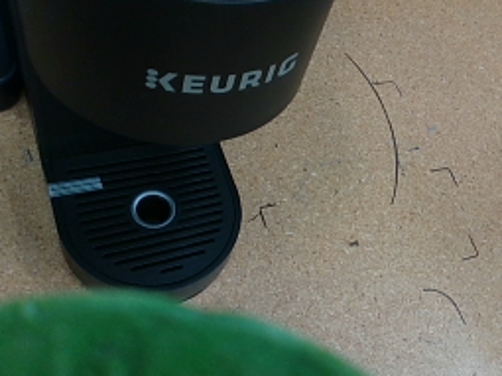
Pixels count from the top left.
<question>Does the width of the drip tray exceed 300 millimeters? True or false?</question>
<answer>False</answer>
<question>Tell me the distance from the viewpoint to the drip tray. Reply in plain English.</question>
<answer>It's about 403 millimeters away.</answer>
